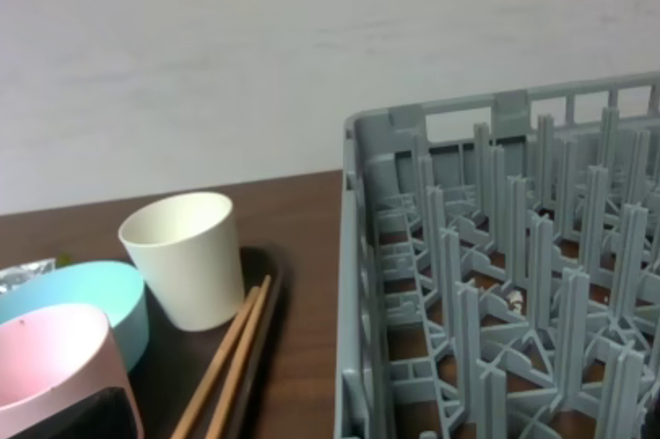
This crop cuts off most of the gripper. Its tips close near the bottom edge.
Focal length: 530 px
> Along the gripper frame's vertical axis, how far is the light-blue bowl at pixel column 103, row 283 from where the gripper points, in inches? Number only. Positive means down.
4.7
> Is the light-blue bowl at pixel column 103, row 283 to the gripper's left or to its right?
left
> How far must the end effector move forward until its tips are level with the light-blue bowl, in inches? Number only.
10.4
